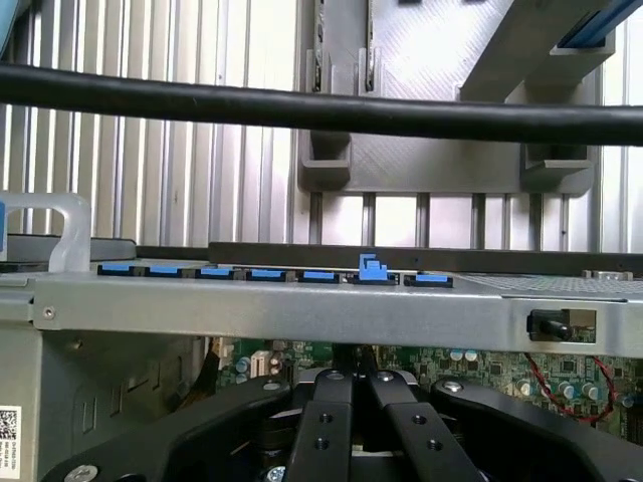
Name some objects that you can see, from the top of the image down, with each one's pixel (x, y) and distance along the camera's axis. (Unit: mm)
white plastic handle: [71, 253], 163 mm
blue plastic clip: [370, 268], 157 mm
blue plastic clip: [166, 270], 153 mm
blue plastic clip: [222, 272], 153 mm
blue plastic clip: [255, 273], 150 mm
blue plastic clip: [319, 275], 148 mm
blue plastic clip: [435, 278], 143 mm
gray metal bracket: [472, 314], 119 mm
green circuit board: [507, 373], 261 mm

